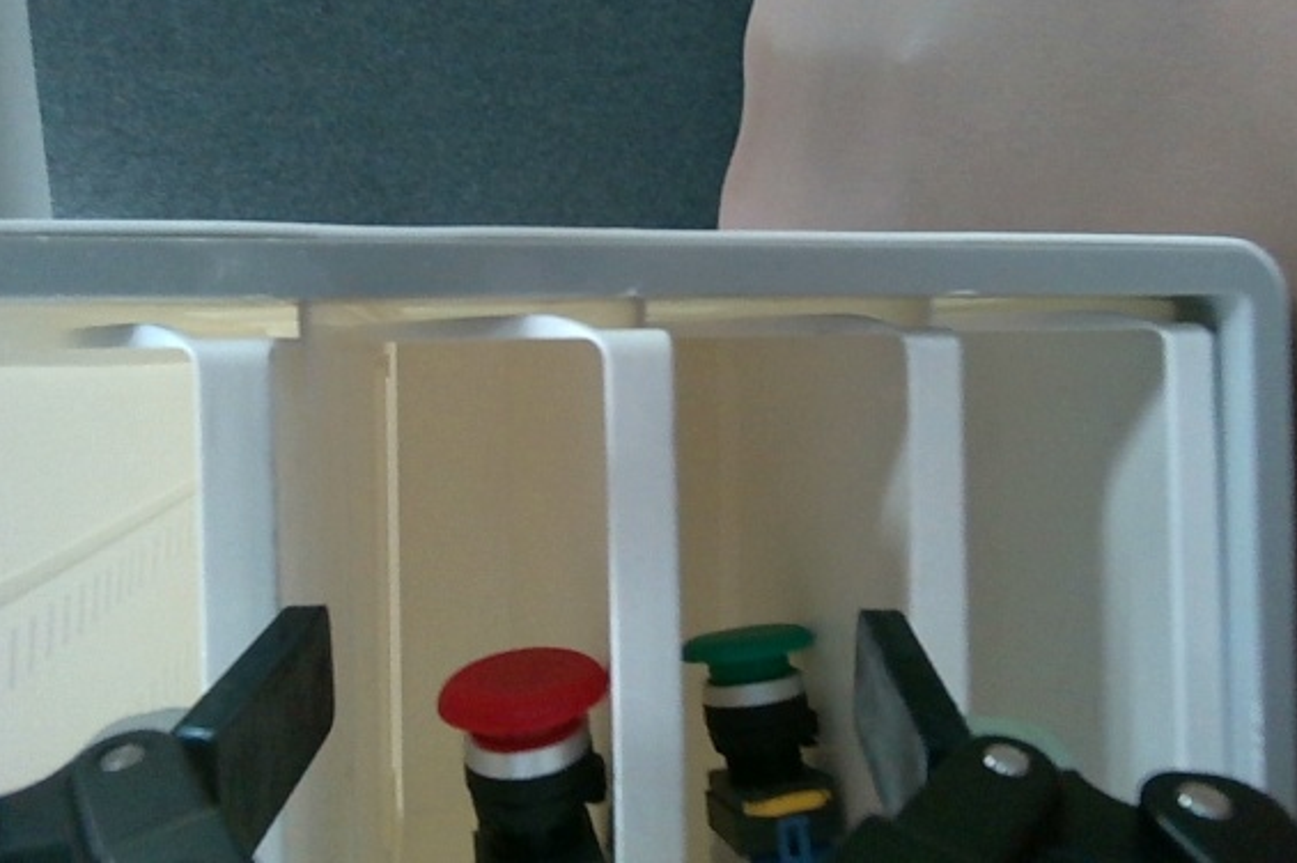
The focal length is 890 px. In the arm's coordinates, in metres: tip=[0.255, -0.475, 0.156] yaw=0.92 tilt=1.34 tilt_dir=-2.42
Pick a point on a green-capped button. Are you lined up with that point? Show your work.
Green-capped button: at (749, 659)
Going straight down, the gripper lands at: (652, 653)
Offset right in the picture ≈ -0.069 m, after correcting for the viewing angle (in raw pixels, the point is right of the landing spot)
Offset up in the picture ≈ -0.023 m
Picture right, in the arm's axes = (cos(yaw), sin(yaw)) = (cos(0.92), sin(0.92)) = (0.606, 0.796)
Picture up, in the arm's axes = (-sin(yaw), cos(yaw)) = (-0.796, 0.606)
Move = offset right * picture right + offset up * picture up = -0.069 * (0.606, 0.796) + (-0.023) * (-0.796, 0.606) = (-0.024, -0.069) m
Target = tip + move = (0.255, -0.475) + (-0.024, -0.069) = (0.231, -0.544) m
Length of the move = sqrt((-0.024)^2 + (-0.069)^2) = 0.073 m
Lined up (within 0.02 m)? 0.073 >= 0.02, so no
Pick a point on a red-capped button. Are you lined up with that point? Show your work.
Red-capped button: at (522, 703)
Going straight down, the gripper lands at: (652, 653)
Offset right in the picture ≈ -0.048 m
Offset up in the picture ≈ -0.021 m
Picture right, in the arm's axes = (cos(yaw), sin(yaw)) = (cos(0.92), sin(0.92)) = (0.606, 0.796)
Picture up, in the arm's axes = (-sin(yaw), cos(yaw)) = (-0.796, 0.606)
Move = offset right * picture right + offset up * picture up = -0.048 * (0.606, 0.796) + (-0.021) * (-0.796, 0.606) = (-0.012, -0.051) m
Target = tip + move = (0.255, -0.475) + (-0.012, -0.051) = (0.243, -0.526) m
Length of the move = sqrt((-0.012)^2 + (-0.051)^2) = 0.052 m
Lined up (within 0.02 m)? 0.052 >= 0.02, so no
